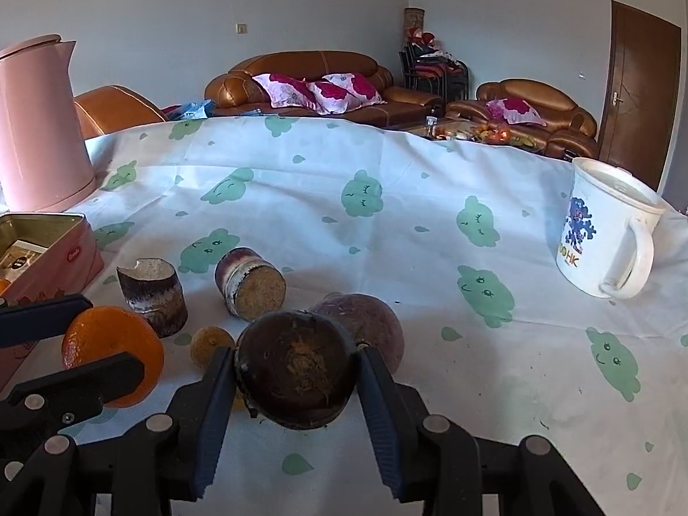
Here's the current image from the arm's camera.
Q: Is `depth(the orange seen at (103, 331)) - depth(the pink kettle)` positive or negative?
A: negative
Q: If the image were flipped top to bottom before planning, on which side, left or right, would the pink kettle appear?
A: left
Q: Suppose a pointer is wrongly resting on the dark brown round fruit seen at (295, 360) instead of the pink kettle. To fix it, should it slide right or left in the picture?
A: left
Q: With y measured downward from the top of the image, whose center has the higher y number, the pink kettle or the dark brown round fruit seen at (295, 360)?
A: the dark brown round fruit
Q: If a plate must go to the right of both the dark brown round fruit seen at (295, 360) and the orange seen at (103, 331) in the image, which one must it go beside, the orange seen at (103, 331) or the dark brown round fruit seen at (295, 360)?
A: the dark brown round fruit
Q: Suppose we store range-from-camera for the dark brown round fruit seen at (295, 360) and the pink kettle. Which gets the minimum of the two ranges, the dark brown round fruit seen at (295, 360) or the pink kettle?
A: the dark brown round fruit
